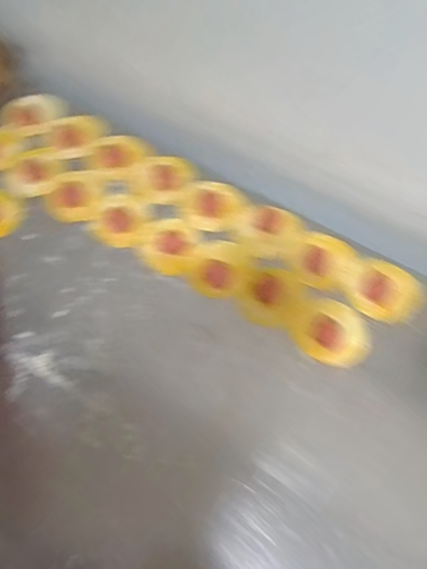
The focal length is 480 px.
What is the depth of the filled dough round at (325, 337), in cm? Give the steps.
Endpoints: (289, 333), (369, 333)
True span ≈ 9.7 cm
Span in the image = 369 − 289 = 80 px
Distance = focal length × true span / span in the image = 480 × 9.7 / 80 = 58.2 cm
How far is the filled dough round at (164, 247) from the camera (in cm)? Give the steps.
Endpoints: (184, 221), (151, 268)
True span ≈ 7.8 cm
Span in the image = √((184 − 151)² + (268 − 221)²) = 57 px
Distance = focal length × true span / span in the image = 480 × 7.8 / 57 = 65.7 cm
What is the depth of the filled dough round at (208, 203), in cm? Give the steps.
Endpoints: (178, 205), (246, 205)
True span ≈ 9.5 cm
Span in the image = 246 − 178 = 68 px
Distance = focal length × true span / span in the image = 480 × 9.5 / 68 = 67.1 cm
